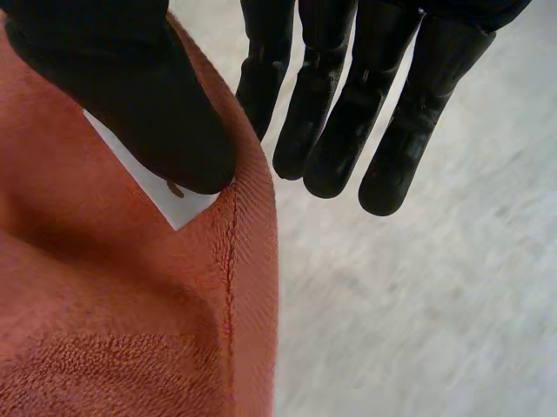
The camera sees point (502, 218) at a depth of 56.6 cm.
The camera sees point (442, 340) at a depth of 52.4 cm.
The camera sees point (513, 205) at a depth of 56.9 cm.
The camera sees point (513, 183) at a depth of 57.8 cm.
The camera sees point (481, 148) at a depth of 60.4 cm.
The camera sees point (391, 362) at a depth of 51.9 cm.
